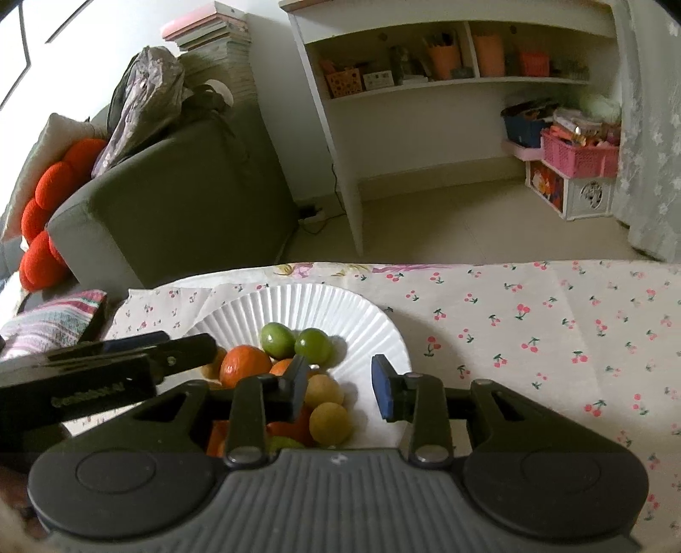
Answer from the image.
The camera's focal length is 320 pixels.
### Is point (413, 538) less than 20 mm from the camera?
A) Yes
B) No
B

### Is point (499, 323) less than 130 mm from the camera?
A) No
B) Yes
A

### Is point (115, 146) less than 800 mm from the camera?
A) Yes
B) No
A

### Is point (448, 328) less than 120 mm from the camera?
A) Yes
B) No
B

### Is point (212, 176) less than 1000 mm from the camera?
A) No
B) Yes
B

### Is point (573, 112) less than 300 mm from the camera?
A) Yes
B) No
B

